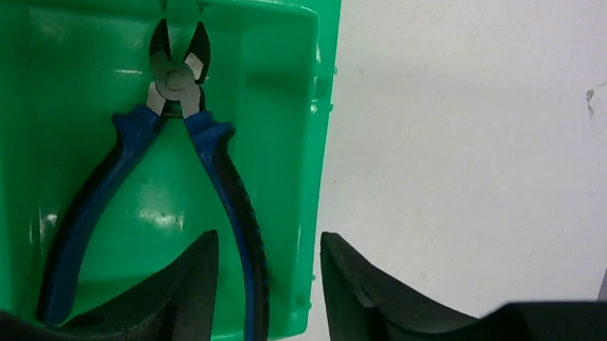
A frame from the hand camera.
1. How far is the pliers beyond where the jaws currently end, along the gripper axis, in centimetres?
Still 7.2 centimeters.
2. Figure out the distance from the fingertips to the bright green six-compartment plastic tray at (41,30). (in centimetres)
About 13.2 centimeters.
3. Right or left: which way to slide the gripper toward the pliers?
The answer is left.
